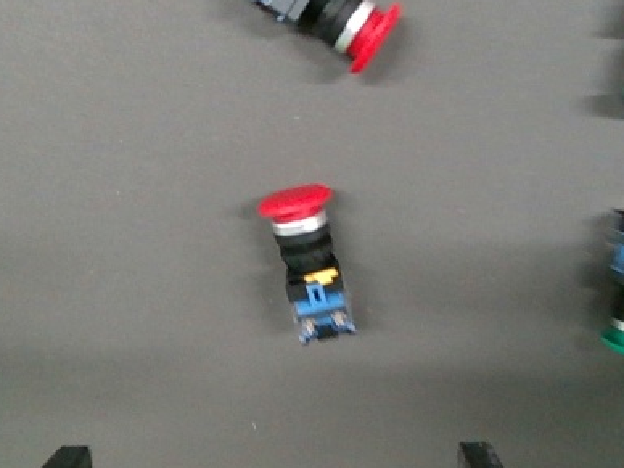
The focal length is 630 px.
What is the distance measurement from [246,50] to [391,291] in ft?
0.50

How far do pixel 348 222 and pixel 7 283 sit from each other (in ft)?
0.64

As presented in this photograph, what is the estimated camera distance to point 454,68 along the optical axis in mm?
325

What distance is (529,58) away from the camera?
1.066ft

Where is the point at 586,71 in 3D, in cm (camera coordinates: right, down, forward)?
(14.4, -8.5, 32.7)

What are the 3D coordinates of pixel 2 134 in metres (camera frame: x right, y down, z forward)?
(-0.163, -0.052, 0.329)

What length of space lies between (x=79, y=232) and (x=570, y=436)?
318 mm

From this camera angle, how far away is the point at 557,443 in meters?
0.38

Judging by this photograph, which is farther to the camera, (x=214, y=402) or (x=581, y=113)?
(x=214, y=402)

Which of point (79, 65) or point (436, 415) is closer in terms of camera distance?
point (79, 65)

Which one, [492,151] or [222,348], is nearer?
[492,151]

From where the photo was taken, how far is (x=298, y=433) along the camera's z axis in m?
0.38

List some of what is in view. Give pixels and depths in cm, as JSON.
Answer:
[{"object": "red-capped button", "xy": [307, 261], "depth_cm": 31.5}]

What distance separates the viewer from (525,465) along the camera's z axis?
1.270 ft

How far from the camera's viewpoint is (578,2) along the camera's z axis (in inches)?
12.52

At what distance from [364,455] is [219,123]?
21.9 centimetres

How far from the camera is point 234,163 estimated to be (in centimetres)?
33.6

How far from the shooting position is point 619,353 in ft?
1.21
